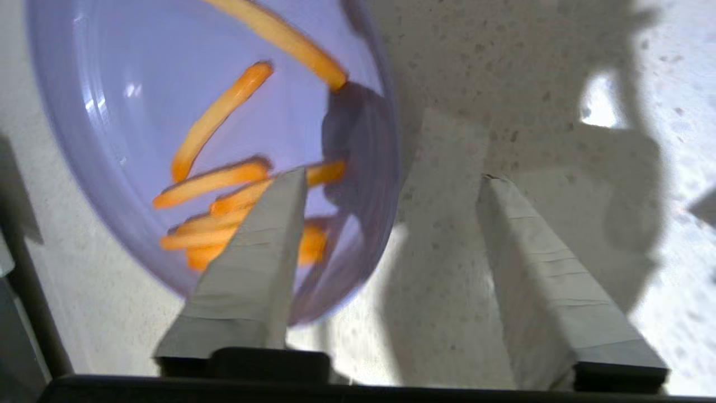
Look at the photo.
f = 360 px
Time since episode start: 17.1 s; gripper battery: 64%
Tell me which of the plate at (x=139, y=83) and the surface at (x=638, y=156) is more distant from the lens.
the plate at (x=139, y=83)
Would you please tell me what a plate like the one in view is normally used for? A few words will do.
Holding or serving food
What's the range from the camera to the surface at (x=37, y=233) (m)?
0.314 m
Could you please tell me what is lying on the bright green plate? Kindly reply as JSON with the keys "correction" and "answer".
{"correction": "The plate is light purple, not bright green.", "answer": "Several orange, stick-shaped pieces that look like food"}
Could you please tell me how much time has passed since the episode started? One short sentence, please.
It has been 17.1 s since the episode started.
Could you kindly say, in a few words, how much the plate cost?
Can't tell from the photo
